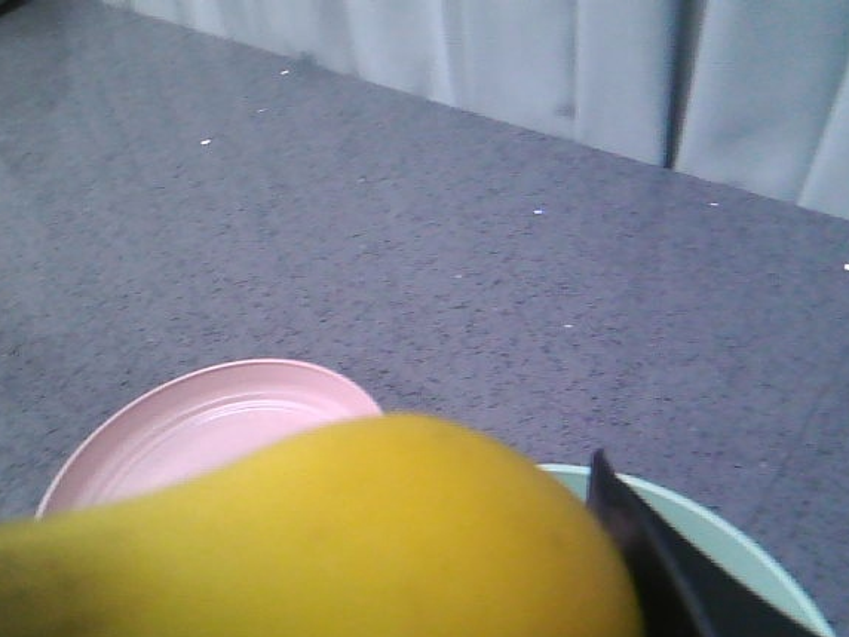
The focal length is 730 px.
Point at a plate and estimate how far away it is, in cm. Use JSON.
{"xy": [221, 412], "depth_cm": 46.2}
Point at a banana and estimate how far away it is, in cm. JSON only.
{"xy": [386, 563], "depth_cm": 6.9}
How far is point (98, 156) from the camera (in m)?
0.719
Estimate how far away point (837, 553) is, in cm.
36.5
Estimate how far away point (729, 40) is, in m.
0.511
